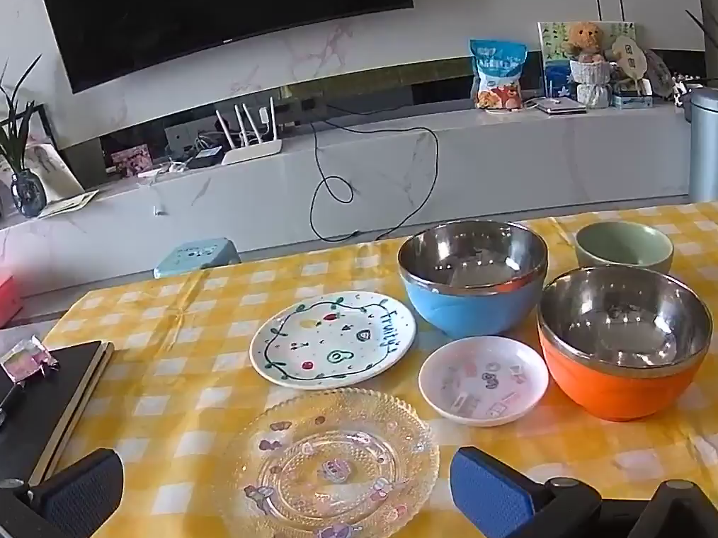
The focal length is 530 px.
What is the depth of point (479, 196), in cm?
156.4
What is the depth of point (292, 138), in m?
1.68
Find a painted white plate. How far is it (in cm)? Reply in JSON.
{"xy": [332, 337], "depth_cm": 47.7}
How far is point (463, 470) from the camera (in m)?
0.12
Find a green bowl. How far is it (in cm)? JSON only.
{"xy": [624, 245], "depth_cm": 43.7}
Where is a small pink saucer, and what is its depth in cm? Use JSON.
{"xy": [483, 380], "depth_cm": 38.4}
